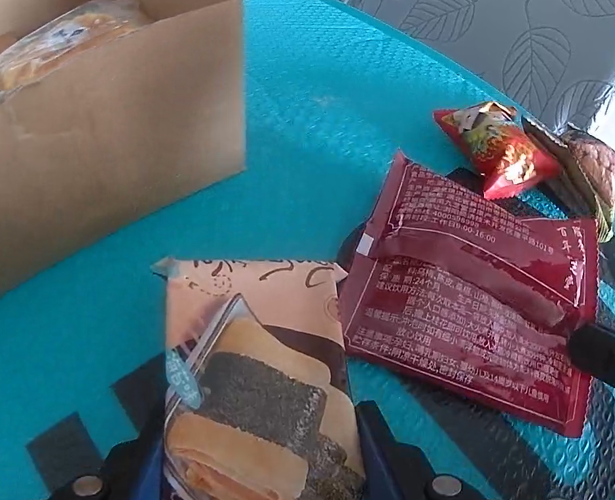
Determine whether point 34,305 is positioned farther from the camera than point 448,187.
No
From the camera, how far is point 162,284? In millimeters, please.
148 millimeters
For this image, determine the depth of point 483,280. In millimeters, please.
146 millimeters
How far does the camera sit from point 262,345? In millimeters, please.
110 millimeters
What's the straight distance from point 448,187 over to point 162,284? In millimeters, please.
125 millimeters
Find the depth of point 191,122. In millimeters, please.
149 millimeters
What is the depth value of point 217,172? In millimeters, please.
179 millimeters
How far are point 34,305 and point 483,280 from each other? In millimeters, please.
179 millimeters
